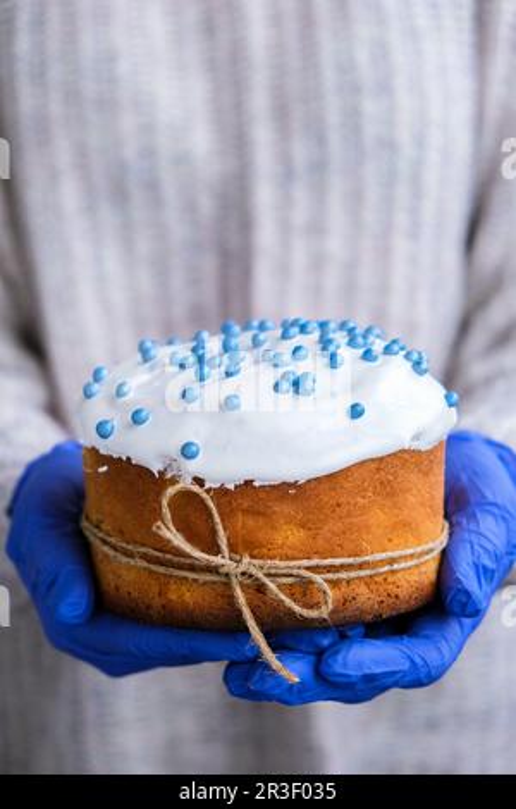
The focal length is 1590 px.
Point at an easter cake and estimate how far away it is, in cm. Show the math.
Pixel: (265, 477)
Endpoints: (86, 491), (441, 463)
Size in pixels = √((441 − 86)² + (491 − 463)²) = 356 px
Real size ≈ 14.2 cm
Distance = focal length × real size ÷ size in pixels = 1590 × 14.2 ÷ 356 = 63.4 cm
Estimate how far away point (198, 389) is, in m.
0.634
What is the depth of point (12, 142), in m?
0.827
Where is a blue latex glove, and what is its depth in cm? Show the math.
Pixel: (74, 586)
Endpoints: (14, 493), (164, 665)
Size in pixels = √((164 − 14)² + (665 − 493)²) = 228 px
Real size ≈ 10.0 cm
Distance = focal length × real size ÷ size in pixels = 1590 × 10.0 ÷ 228 = 69.7 cm
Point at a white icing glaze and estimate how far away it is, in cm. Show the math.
Pixel: (269, 413)
Endpoints: (79, 420), (454, 410)
Size in pixels = √((454 − 79)² + (420 − 410)²) = 375 px
Real size ≈ 14.8 cm
Distance = focal length × real size ÷ size in pixels = 1590 × 14.8 ÷ 375 = 62.8 cm
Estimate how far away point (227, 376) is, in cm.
63.9
